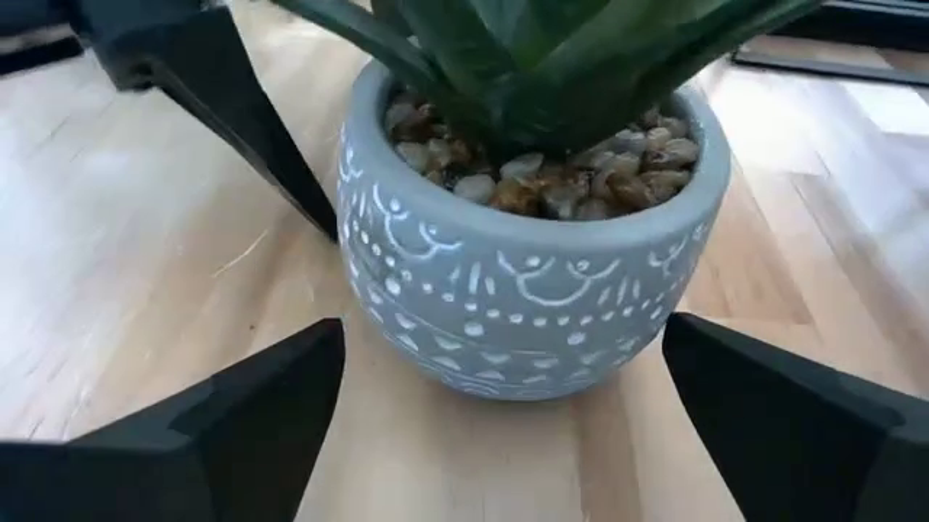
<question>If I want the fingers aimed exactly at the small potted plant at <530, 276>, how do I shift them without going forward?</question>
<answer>Right by 1 mm, up by 24 mm</answer>
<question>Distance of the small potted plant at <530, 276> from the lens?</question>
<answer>85 mm</answer>
